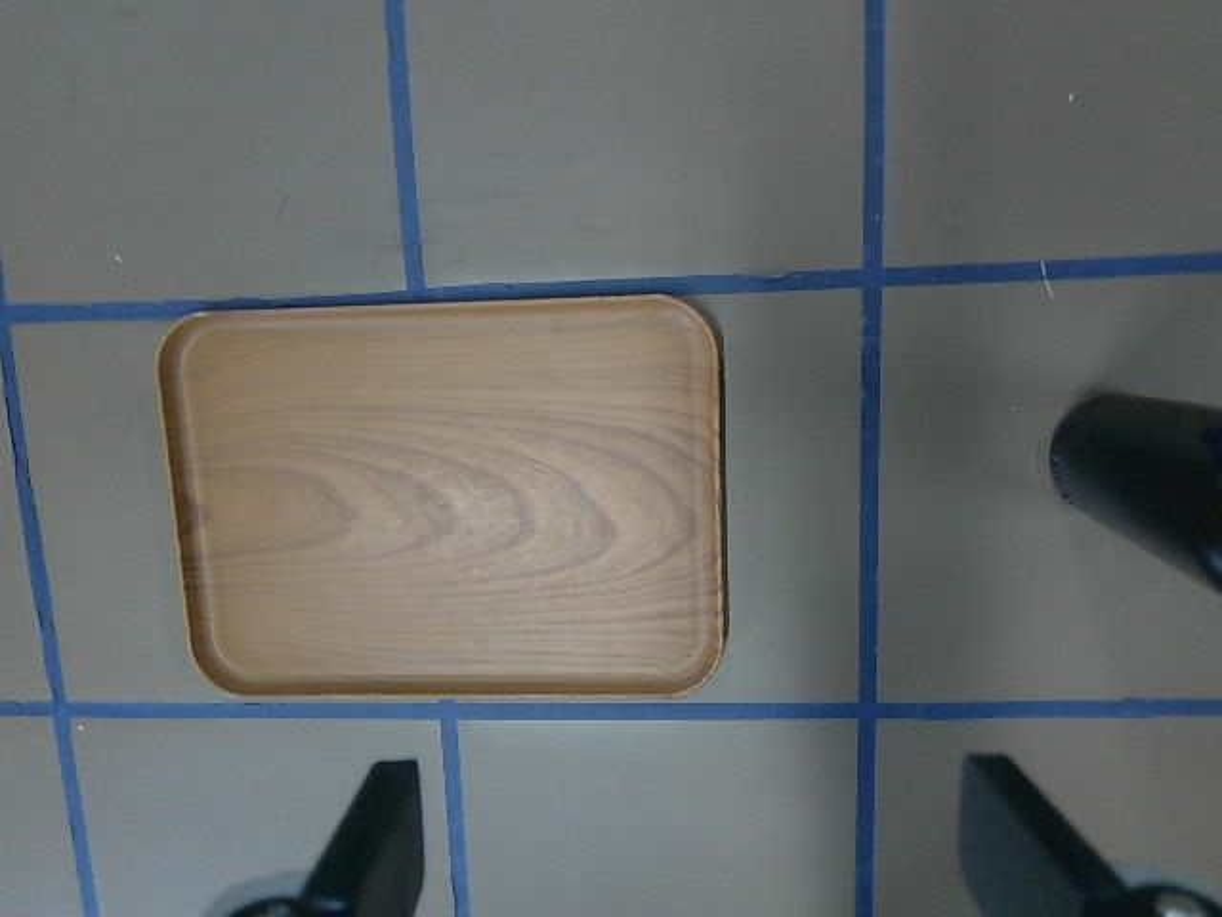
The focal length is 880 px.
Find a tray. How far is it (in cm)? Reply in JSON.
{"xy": [440, 501], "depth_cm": 49.5}
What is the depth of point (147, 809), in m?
0.55
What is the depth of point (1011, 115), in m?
0.44
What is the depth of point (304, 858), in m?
0.54
